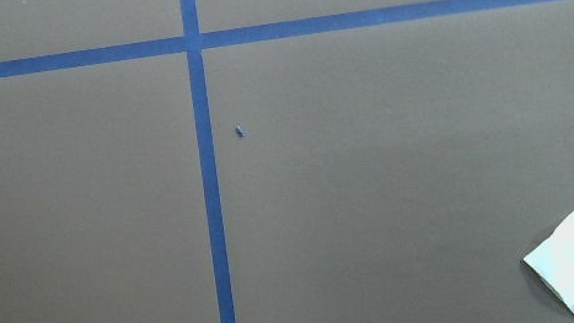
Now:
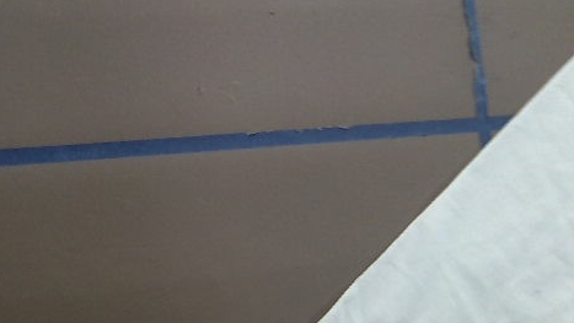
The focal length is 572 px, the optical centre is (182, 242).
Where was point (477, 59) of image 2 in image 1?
out of view
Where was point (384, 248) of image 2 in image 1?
out of view
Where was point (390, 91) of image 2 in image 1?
out of view
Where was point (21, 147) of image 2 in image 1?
[344, 19]
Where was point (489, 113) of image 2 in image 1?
out of view
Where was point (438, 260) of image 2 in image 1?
out of view
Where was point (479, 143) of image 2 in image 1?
out of view
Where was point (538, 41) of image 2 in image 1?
out of view
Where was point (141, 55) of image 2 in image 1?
out of view
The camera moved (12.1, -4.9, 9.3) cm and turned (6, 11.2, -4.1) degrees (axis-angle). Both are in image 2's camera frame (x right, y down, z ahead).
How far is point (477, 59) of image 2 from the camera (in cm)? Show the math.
In image 1: out of view, so can't triangulate
Depth by eye ≈ 34.4 cm
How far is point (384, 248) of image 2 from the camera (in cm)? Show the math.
In image 1: out of view, so can't triangulate
Depth by eye ≈ 32.9 cm
